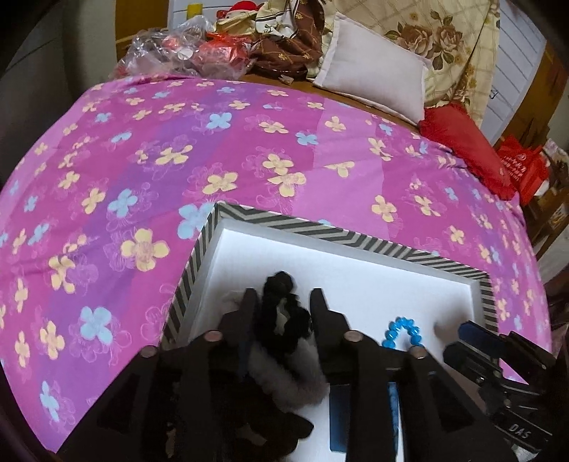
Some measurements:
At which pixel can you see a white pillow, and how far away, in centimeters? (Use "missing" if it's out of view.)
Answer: [373, 82], 52 centimetres
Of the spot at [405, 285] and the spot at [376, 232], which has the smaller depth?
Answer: spot at [405, 285]
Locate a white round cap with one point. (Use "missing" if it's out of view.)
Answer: missing
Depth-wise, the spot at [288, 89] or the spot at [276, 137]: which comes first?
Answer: spot at [276, 137]
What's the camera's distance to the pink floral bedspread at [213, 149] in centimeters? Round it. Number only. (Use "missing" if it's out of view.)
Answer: 26
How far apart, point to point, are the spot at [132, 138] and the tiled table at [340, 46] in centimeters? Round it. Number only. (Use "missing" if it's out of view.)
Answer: missing
